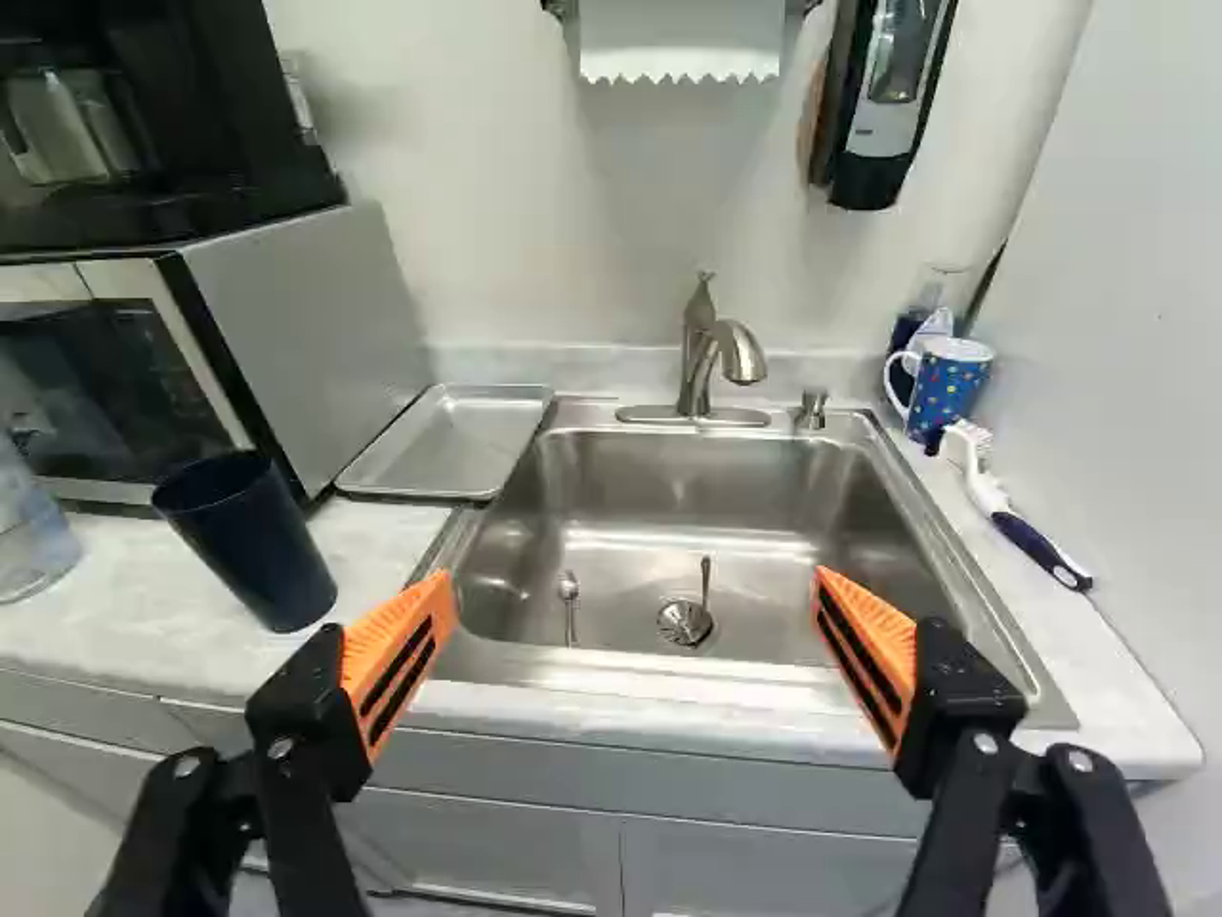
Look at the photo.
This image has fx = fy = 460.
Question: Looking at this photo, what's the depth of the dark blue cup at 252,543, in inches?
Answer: 15.2in

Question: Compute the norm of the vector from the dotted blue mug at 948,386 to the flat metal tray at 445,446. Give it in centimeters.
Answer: 76.1cm

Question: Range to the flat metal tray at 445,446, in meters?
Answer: 0.726m

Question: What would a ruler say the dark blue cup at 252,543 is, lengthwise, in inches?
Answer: 7.2in

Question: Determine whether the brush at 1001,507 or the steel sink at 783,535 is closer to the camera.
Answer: The brush

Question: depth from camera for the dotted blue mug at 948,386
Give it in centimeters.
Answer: 65.6cm

